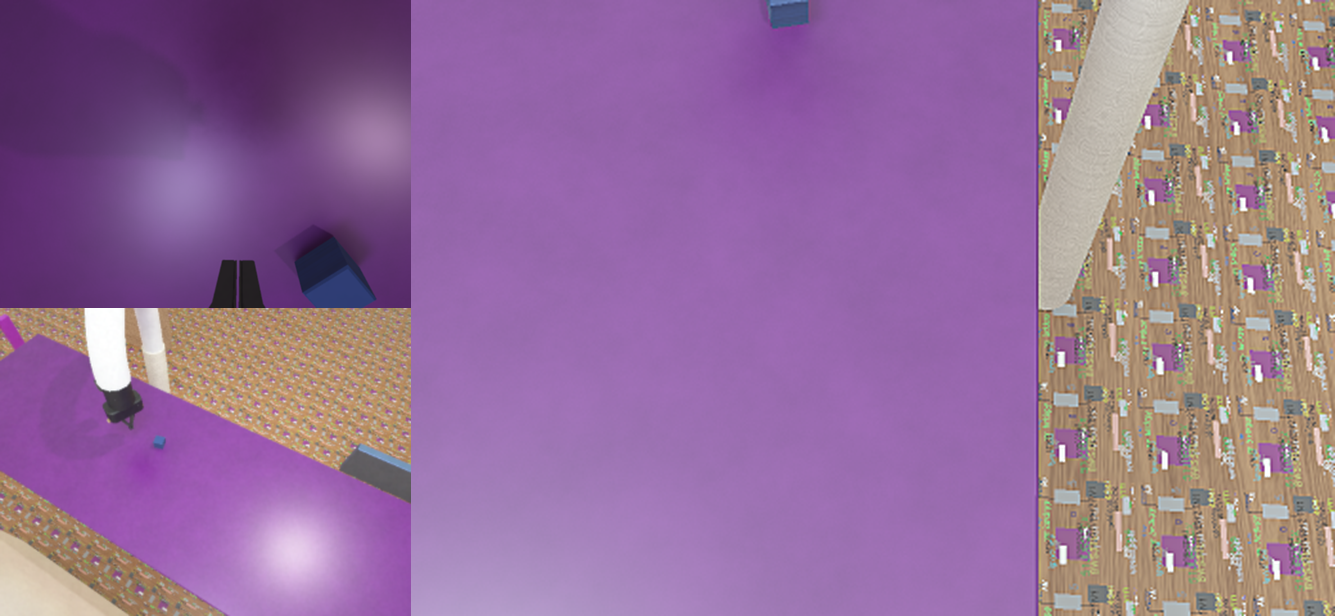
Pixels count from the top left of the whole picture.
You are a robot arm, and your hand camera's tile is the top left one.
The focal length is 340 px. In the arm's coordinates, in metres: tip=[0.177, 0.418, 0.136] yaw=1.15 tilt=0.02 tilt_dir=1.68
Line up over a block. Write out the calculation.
Block: pixel (332, 278)
Going straight down, the gripper lands at: (237, 187)
Error right in the picture ≈ 0.051 m
Error up in the picture ≈ -0.038 m
Picture right, in the arm's axes = (cos(yaw), sin(yaw)) = (cos(1.15), sin(1.15)) = (0.408, 0.913)
Picture up, in the arm's axes = (-sin(yaw), cos(yaw)) = (-0.913, 0.408)
Move = error right · picture right + error up · picture up = 0.051 · (0.408, 0.913) + (-0.038) · (-0.913, 0.408) = (0.056, 0.031) m
New position = tip + move = (0.177, 0.418) + (0.056, 0.031) = (0.233, 0.449) m
Length of the move = √(0.056² + 0.031²) = 0.064 m
Lined up before the move (within 0.02 m)? 0.064 ≥ 0.02, so no
